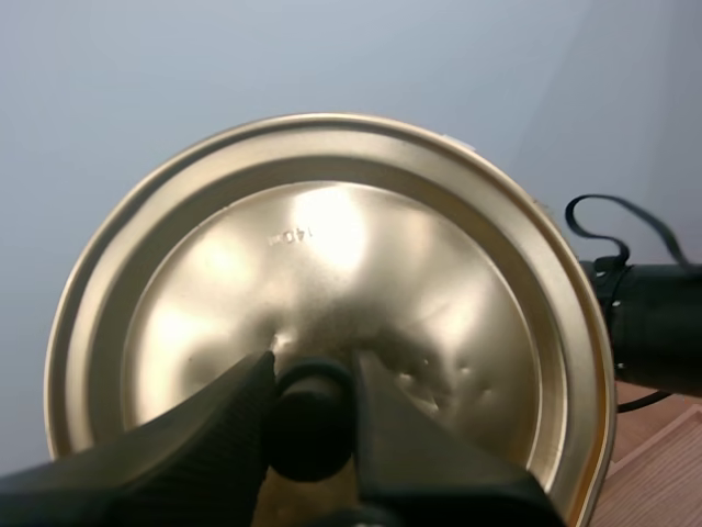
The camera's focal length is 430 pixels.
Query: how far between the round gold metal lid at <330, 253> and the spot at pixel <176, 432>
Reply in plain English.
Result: The round gold metal lid at <330, 253> and the spot at pixel <176, 432> are 2.8 inches apart.
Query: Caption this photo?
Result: A round, dented, gold-coloured metal object fills the view in front of a gripper, with a pale wall behind.
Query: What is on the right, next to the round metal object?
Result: A black object with a curved strap
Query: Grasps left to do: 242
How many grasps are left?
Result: 242 grasps
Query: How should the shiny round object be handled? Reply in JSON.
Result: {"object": "round gold metal object", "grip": "hold by the rim", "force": "gentle", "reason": "the thin-looking metal is already dented"}
